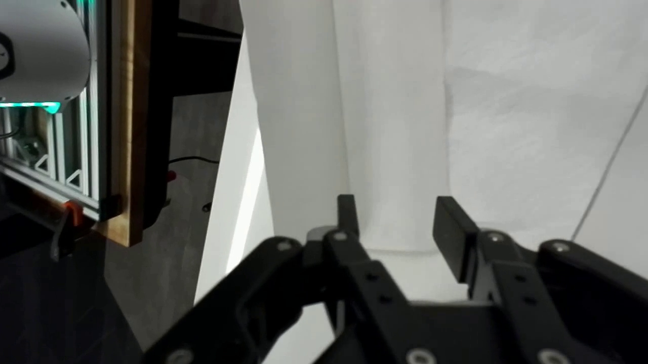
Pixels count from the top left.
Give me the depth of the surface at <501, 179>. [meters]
I'd say 0.270 m.
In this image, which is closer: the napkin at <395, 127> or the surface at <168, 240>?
Closer: the napkin at <395, 127>
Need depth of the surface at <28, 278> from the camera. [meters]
It's 2.054 m away.
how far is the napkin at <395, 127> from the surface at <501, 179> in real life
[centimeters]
My estimate is 8.6 cm.
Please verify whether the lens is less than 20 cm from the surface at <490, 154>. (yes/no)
No
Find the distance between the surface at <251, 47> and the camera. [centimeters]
It's 23.0 cm away.
